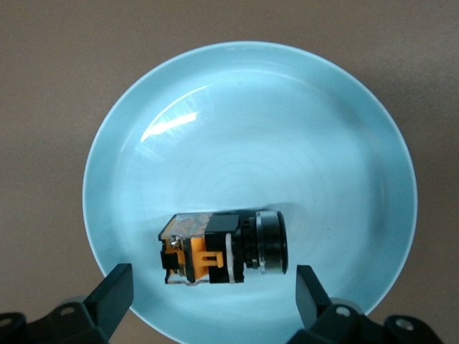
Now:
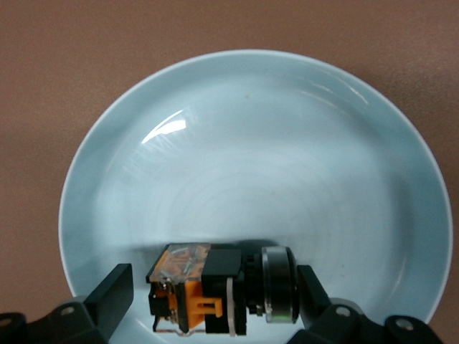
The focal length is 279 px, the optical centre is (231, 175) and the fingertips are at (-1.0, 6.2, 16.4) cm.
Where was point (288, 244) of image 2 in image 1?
[279, 209]
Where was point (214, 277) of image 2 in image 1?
[215, 233]
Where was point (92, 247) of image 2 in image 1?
[111, 220]
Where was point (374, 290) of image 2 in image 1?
[356, 249]
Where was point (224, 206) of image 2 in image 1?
[224, 179]
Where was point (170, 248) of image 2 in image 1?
[177, 217]
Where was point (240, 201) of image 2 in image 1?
[237, 174]
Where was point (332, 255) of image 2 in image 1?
[318, 220]
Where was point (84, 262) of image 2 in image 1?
[105, 231]
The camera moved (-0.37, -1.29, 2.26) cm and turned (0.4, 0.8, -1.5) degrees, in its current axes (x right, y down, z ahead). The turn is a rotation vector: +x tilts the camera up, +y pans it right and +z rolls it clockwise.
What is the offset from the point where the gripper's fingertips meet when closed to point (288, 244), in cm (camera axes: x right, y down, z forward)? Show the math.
Same point in image 1: (279, 209)
Lens distortion: small
Without the rotation = (279, 209) rotated by (-0.4, -0.8, 1.5) degrees = (274, 212)
Disparity in y = 212 - 244 = -32 px
Pixels from centre = 212 - 175 = 37 px
Depth = (focal length * move down - pixels from centre * move ahead) / disparity = (279 * (-1.29) - 37 * 2.26) / (-32) = (-359.91 - 83.62) / (-32) = -443.53 / (-32) = 13.9 cm
Right of the camera = (x - centre x) * depth / focal length = (288 - 231) * 13.9 / 279 = 2.8 cm
Down from the camera = (y - centre y) * depth / focal length = (244 - 175) * 13.9 / 279 = 3.4 cm
From the fingertips = (right, down, depth) - fingertips = (2.8, 3.4, 13.9) - (-1.0, 6.2, 16.4) = (3.8, -2.8, -2.5) cm
If I closed now, would that point be between the fingertips? no
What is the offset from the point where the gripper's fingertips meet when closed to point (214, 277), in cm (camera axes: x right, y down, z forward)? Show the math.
Same point in image 1: (215, 233)
Lens distortion: small
Without the rotation = (215, 233) rotated by (-0.4, -0.8, 1.5) degrees = (210, 235)
Disparity in y = 235 - 277 = -42 px
Pixels from centre = 235 - 175 = 60 px
Depth = (focal length * move down - pixels from centre * move ahead) / disparity = (279 * (-1.29) - 60 * 2.26) / (-42) = (-359.91 - 135.6) / (-42) = -495.51 / (-42) = 11.8 cm
Right of the camera = (x - centre x) * depth / focal length = (214 - 231) * 11.8 / 279 = -0.7 cm
Down from the camera = (y - centre y) * depth / focal length = (277 - 175) * 11.8 / 279 = 4.3 cm
From the fingertips = (right, down, depth) - fingertips = (-0.7, 4.3, 11.8) - (-1.0, 6.2, 16.4) = (0.3, -1.9, -4.6) cm
If I closed now, would that point be between the fingertips? no
